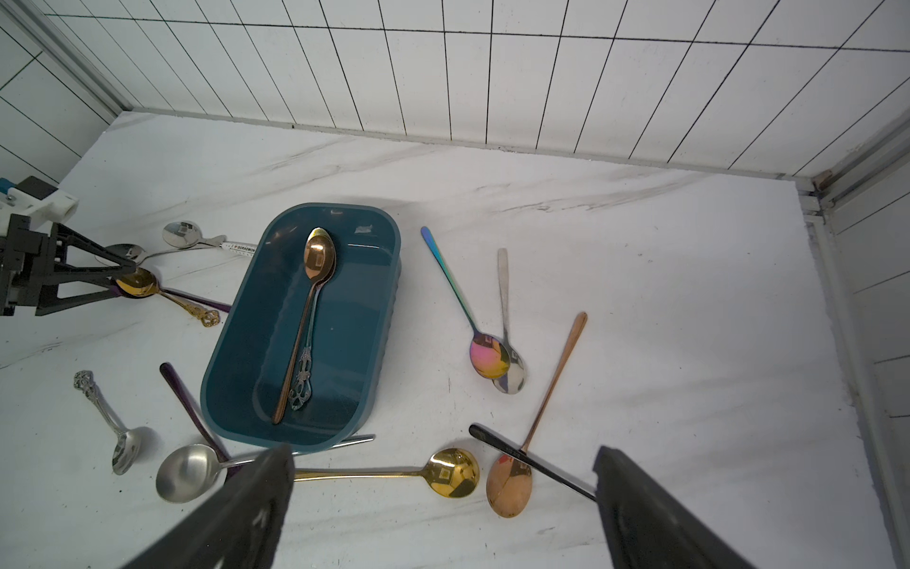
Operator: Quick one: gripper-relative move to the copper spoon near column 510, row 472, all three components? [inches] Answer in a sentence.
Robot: Along the gripper's own axes, the copper spoon near column 510, row 472 is offset from the fingertips by 2.4 inches right, 7.4 inches down and 5.0 inches forward.
